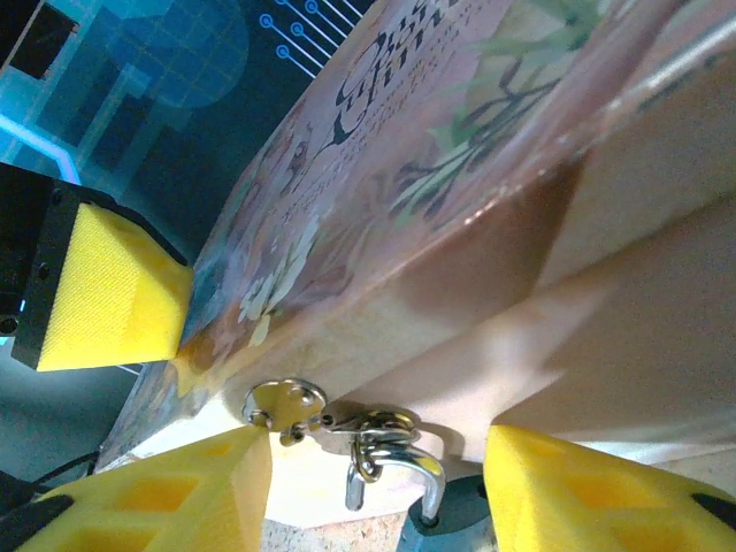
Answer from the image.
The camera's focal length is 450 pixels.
If I drew a straight line from pixel column 85, row 431 to the padlock at column 451, row 524, how long would it be? (in centimetres)
Roughly 80.1 cm.
If I drew a straight line from pixel column 152, row 407 to pixel column 370, row 404, how long would it be? (in centimetres)
Roughly 7.5 cm.
If I drew a straight line from pixel column 284, row 192 to pixel column 447, row 252, how long would it be? (in centimetres)
Roughly 8.9 cm.
